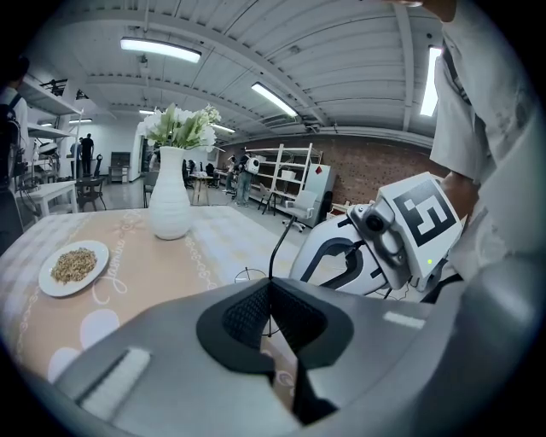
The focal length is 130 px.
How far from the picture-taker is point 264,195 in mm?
3697

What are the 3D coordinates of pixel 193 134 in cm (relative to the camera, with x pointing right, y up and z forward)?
(-15.5, 16.7, 21.7)

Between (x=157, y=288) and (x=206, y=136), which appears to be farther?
(x=206, y=136)

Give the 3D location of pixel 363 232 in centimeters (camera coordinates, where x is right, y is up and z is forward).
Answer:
(10.3, -1.9, 12.0)

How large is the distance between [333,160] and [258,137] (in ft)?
9.93

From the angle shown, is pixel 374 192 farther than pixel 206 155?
No

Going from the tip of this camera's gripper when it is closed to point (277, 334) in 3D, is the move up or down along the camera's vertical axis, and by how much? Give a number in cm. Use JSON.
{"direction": "down", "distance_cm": 9.7}

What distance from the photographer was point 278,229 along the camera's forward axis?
8.847 ft

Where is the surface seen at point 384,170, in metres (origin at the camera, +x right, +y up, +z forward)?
(2.696, 1.044, 2.296)

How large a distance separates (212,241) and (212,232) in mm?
50

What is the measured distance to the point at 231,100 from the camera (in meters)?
2.76

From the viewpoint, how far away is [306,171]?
10.310ft

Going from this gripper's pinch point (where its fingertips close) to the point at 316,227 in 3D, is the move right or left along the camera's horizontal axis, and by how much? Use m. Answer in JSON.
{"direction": "right", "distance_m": 0.049}

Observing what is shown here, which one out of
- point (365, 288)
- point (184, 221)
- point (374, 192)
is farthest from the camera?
point (374, 192)

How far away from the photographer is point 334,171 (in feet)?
10.29

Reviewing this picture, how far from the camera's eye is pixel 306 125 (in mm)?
3143

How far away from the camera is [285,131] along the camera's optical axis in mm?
3932

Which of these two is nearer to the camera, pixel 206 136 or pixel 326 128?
pixel 206 136

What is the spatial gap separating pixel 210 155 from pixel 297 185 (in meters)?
3.73

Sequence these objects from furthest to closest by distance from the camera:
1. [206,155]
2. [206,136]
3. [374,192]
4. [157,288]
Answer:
[206,155] > [374,192] > [206,136] > [157,288]

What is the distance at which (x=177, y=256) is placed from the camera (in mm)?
216

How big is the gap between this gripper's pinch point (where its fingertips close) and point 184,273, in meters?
0.17

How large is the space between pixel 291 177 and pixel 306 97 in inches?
79.45

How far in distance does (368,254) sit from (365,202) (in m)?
3.41

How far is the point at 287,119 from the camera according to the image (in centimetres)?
327.2

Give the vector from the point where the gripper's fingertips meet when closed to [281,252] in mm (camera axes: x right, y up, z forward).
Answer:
(26, -41, 207)

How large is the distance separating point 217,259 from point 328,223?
0.704 ft
